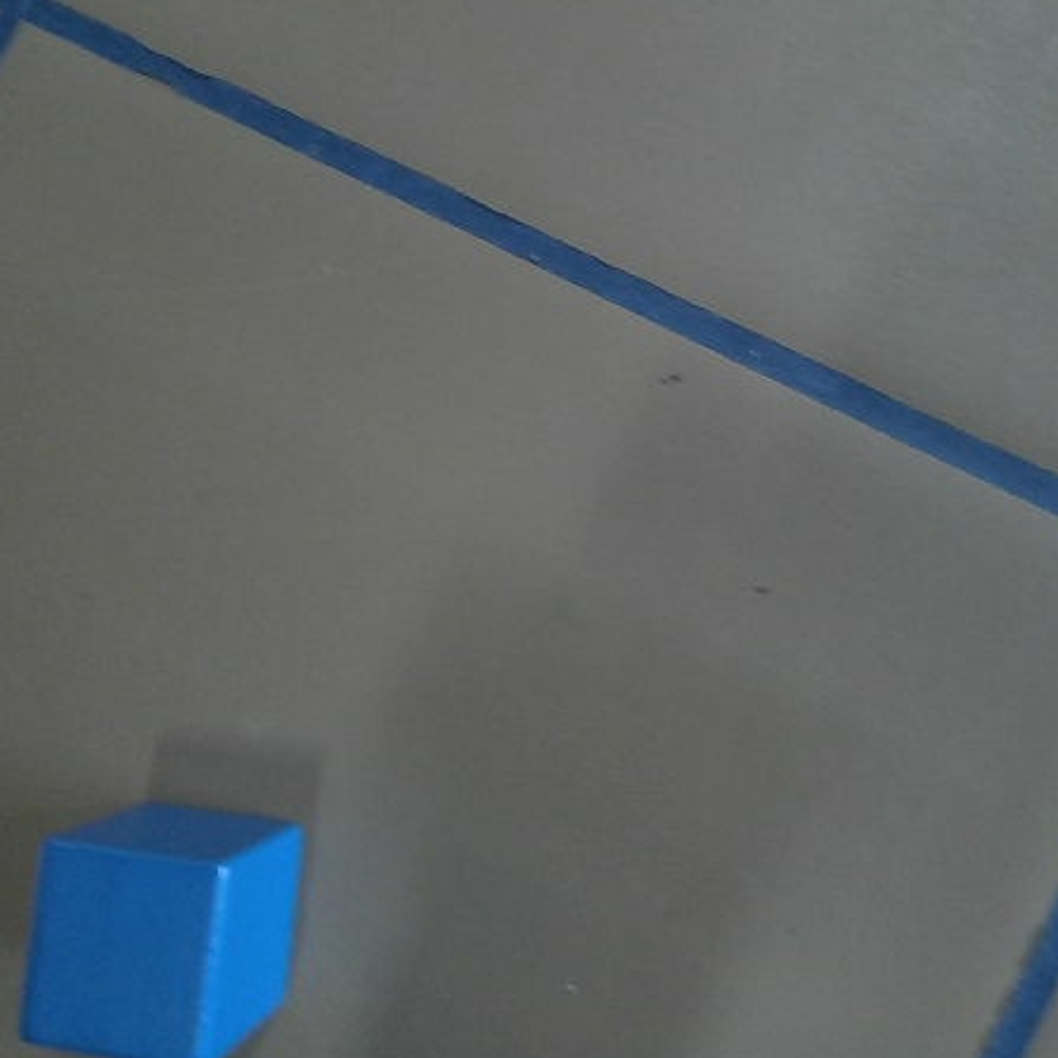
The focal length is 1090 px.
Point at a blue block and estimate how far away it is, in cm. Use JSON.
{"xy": [164, 902], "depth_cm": 26.1}
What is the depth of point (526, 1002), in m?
0.30
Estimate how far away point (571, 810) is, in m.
0.31
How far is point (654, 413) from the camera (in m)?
0.32
